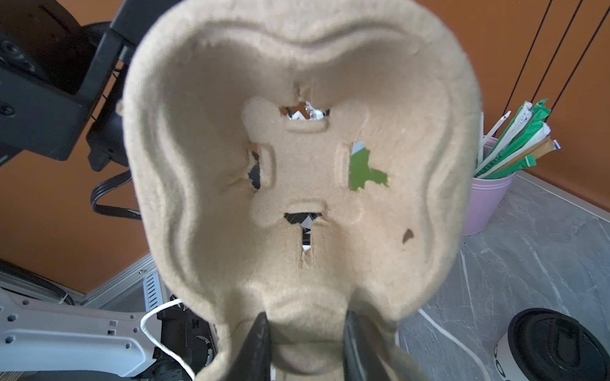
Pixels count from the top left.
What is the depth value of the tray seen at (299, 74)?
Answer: I'd estimate 7.4 centimeters.
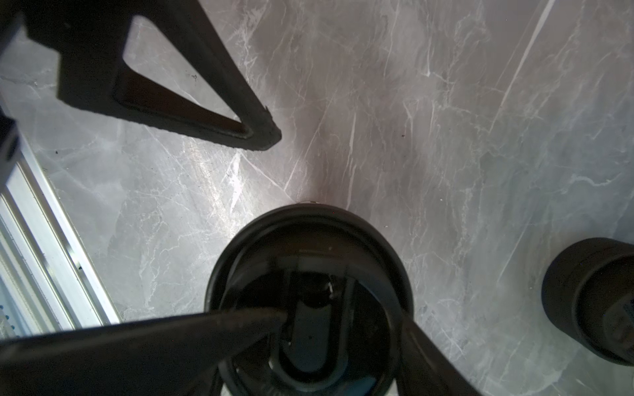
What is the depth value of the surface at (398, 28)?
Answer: I'd estimate 18.1 centimeters.
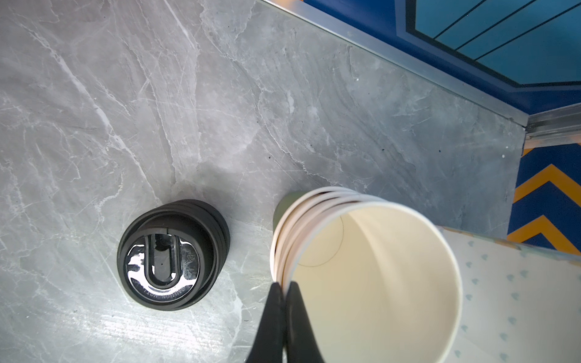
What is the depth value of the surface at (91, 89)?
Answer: I'd estimate 20.6 centimeters.
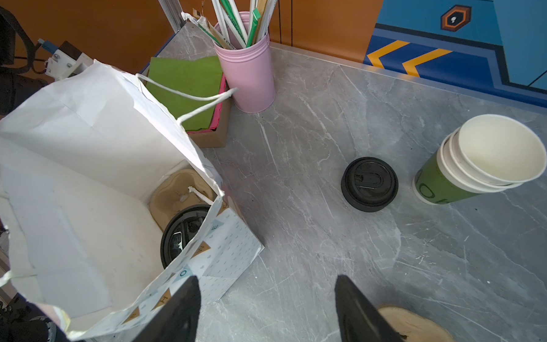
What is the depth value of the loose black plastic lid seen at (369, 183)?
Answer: I'd estimate 35.9 centimeters.
